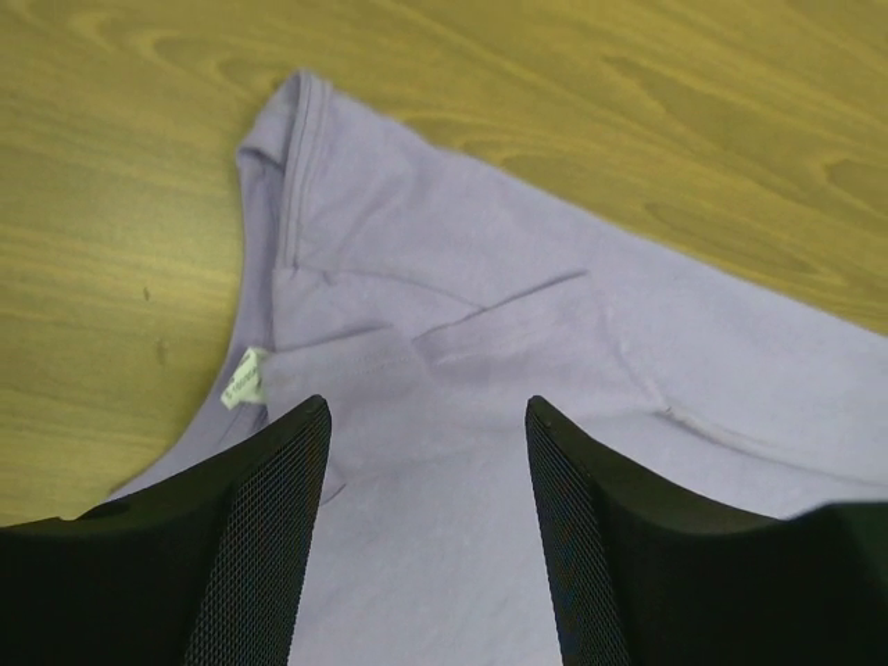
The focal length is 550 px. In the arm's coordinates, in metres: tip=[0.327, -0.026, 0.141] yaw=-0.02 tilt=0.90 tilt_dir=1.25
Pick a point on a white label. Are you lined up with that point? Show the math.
White label: pixel (244, 385)
Where the gripper would land, going straight down: (345, 371)
Offset right in the image: about -0.047 m
Offset up in the image: about -0.005 m
Image right, in the arm's axes = (cos(yaw), sin(yaw)) = (cos(-0.02), sin(-0.02)) = (1.000, -0.020)
Image up, in the arm's axes = (-sin(yaw), cos(yaw)) = (0.020, 1.000)
Move = offset right * image right + offset up * image up = -0.047 * (1.000, -0.020) + (-0.005) * (0.020, 1.000) = (-0.047, -0.004) m
New position = tip + move = (0.327, -0.026) + (-0.047, -0.004) = (0.280, -0.030) m
Distance to move = sqrt((-0.047)^2 + (-0.004)^2) = 0.047 m
Lined up (within 0.02 m)? 0.047 >= 0.02, so no
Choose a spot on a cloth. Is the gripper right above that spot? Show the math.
Cloth: pixel (426, 292)
Where the gripper would land, going straight down: (345, 371)
Offset right in the image: about 0.041 m
Offset up in the image: about 0.039 m
Image right, in the arm's axes = (cos(yaw), sin(yaw)) = (cos(-0.02), sin(-0.02)) = (1.000, -0.020)
Image up, in the arm's axes = (-sin(yaw), cos(yaw)) = (0.020, 1.000)
Move = offset right * image right + offset up * image up = 0.041 * (1.000, -0.020) + 0.039 * (0.020, 1.000) = (0.042, 0.038) m
New position = tip + move = (0.327, -0.026) + (0.042, 0.038) = (0.369, 0.012) m
Distance to move = sqrt(0.042^2 + 0.038^2) = 0.057 m
Lined up (within 0.02 m)? 0.057 >= 0.02, so no
